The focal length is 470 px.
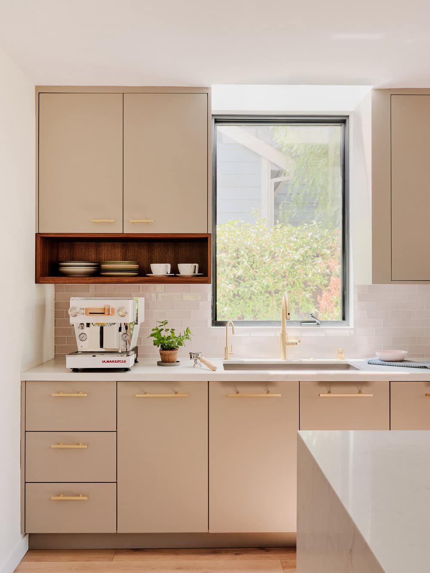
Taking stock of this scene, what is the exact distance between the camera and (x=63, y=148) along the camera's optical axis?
2711mm

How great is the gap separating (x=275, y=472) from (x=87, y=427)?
101 cm

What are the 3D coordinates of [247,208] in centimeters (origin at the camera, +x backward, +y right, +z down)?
(-319, 22, -53)

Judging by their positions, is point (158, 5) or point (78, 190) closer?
point (158, 5)

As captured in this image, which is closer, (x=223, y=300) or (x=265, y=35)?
(x=265, y=35)

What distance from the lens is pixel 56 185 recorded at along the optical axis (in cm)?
271

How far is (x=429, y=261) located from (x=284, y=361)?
103cm

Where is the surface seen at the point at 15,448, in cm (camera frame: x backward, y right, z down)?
(-238, -101, 82)

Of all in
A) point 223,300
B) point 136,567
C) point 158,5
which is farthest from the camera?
point 223,300

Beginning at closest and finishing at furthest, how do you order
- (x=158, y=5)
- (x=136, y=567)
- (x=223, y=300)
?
(x=158, y=5) → (x=136, y=567) → (x=223, y=300)

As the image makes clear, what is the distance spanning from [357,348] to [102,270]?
169cm

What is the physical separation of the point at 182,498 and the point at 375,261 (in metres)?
1.69

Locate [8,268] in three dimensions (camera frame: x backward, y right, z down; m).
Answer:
(-2.33, -1.02, -0.09)

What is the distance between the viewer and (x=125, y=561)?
7.91 ft

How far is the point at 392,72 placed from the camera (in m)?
2.54

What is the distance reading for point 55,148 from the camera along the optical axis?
271 cm

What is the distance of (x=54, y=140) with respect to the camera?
2711mm

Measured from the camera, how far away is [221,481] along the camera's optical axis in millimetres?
2457

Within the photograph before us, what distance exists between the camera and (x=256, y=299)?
10.4 feet

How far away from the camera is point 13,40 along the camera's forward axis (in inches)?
86.2

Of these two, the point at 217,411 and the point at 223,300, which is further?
the point at 223,300

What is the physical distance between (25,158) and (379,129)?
6.60ft

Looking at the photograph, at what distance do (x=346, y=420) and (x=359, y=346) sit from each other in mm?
709
